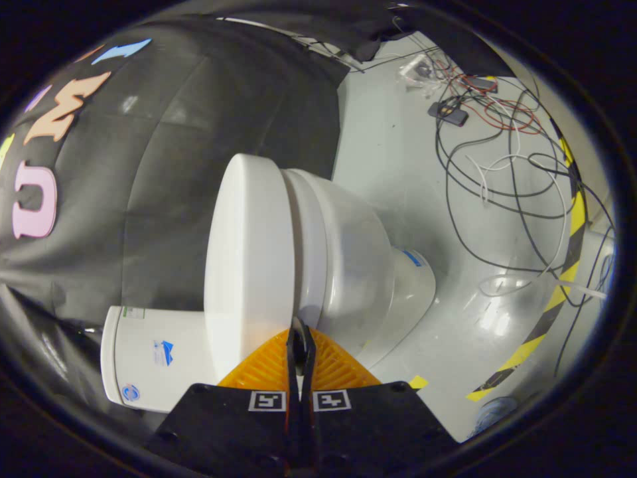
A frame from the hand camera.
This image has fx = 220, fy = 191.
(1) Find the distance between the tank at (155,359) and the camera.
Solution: About 11.1 inches.
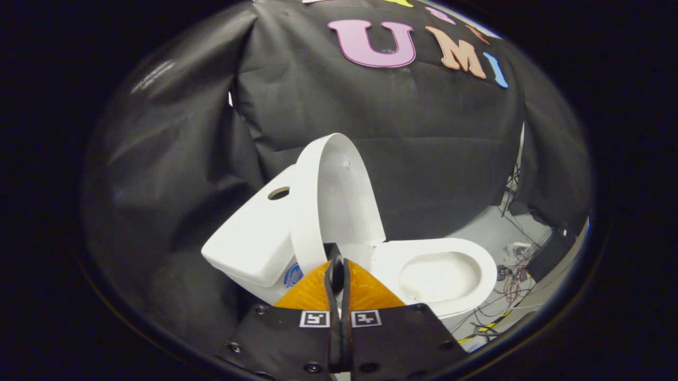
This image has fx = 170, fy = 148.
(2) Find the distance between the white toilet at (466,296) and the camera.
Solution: About 11.8 inches.
